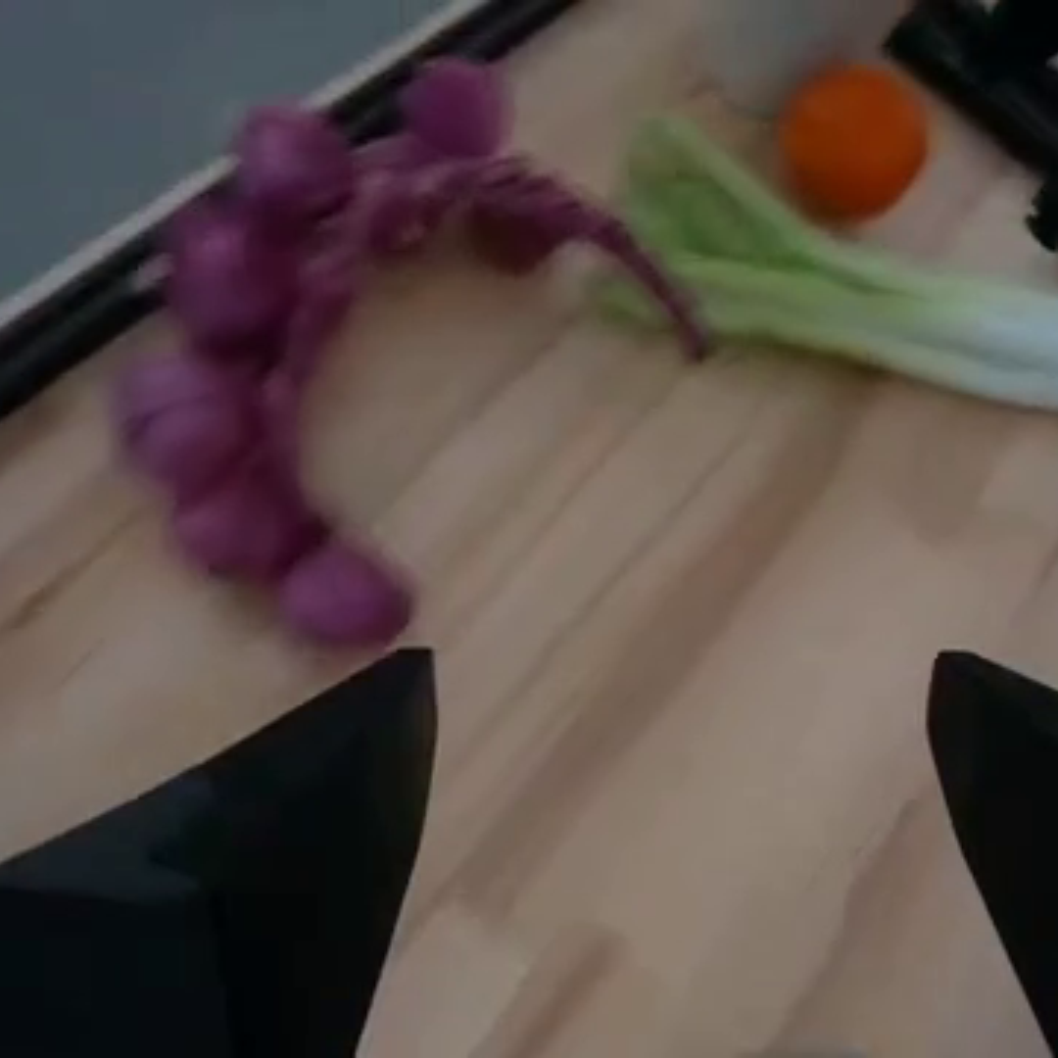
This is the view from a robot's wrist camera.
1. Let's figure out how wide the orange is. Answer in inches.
approximately 2.9 in
